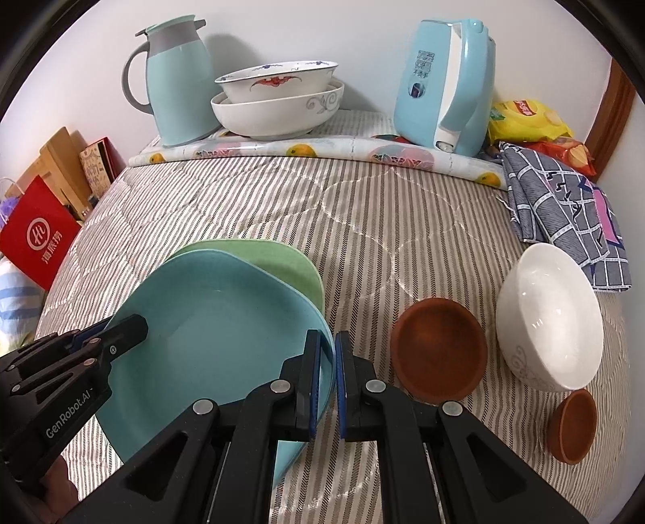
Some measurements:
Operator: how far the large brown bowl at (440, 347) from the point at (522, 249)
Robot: 17.8 cm
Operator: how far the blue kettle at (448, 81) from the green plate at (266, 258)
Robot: 29.1 cm
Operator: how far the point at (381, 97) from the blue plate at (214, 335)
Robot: 45.6 cm
